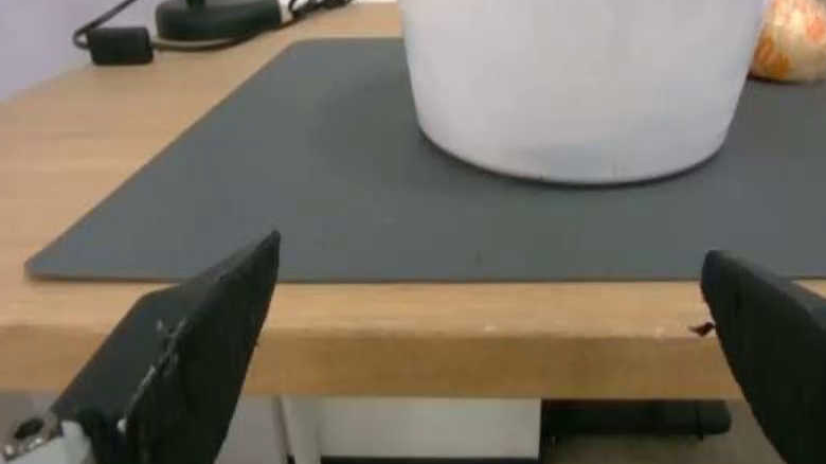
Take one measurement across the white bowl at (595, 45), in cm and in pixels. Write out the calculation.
Actual span ≈ 17.3 cm
Endpoints: (405, 49), (755, 42)
Apparent span = √((755 − 405)² + (49 − 42)²) = 350 px
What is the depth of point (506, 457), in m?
1.104
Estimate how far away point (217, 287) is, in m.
0.096
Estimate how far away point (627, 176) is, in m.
0.245
